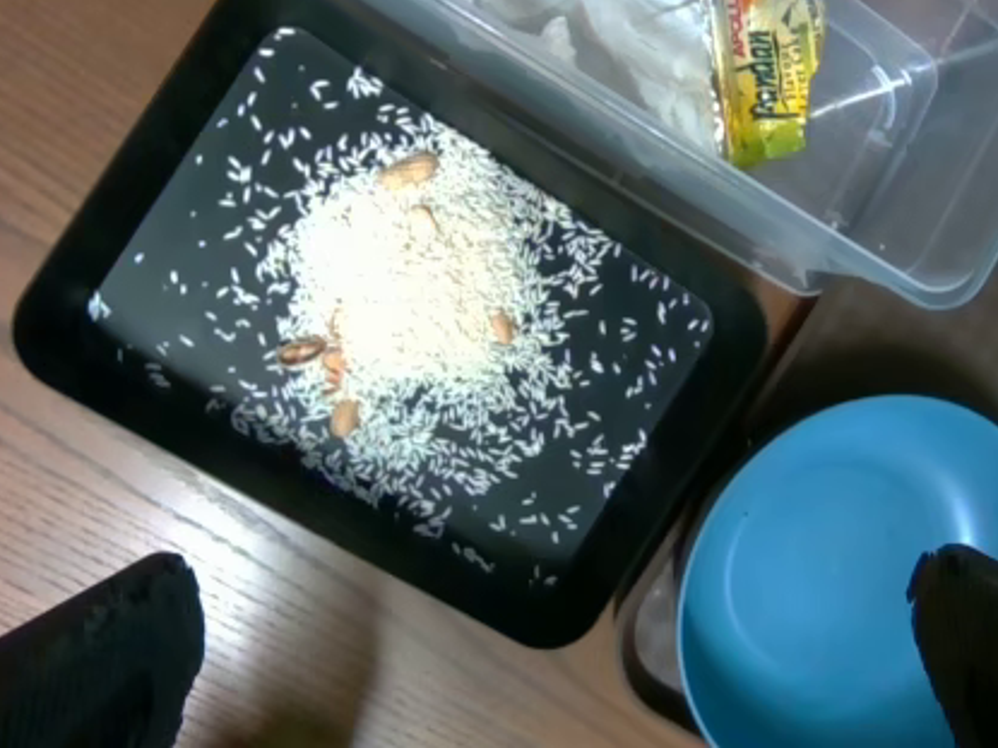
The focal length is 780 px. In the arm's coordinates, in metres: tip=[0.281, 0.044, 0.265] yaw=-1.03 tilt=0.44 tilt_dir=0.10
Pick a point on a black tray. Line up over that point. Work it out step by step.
Black tray: at (99, 366)
Going straight down, the gripper lands at: (432, 355)
Gap right in the image ~ -0.144 m
Gap up in the image ~ -0.003 m
Image right, in the arm's axes = (cos(yaw), sin(yaw)) = (cos(-1.03), sin(-1.03)) = (0.515, -0.857)
Image up, in the arm's axes = (-sin(yaw), cos(yaw)) = (0.857, 0.515)
Move = gap right * image right + gap up * image up = -0.144 * (0.515, -0.857) + (-0.003) * (0.857, 0.515) = (-0.077, 0.122) m
Target = tip + move = (0.281, 0.044) + (-0.077, 0.122) = (0.204, 0.166) m
Length of the move = sqrt((-0.077)**2 + 0.122**2) = 0.144 m
Lined up to begin with (within 0.02 m)? 0.144 >= 0.02, so no
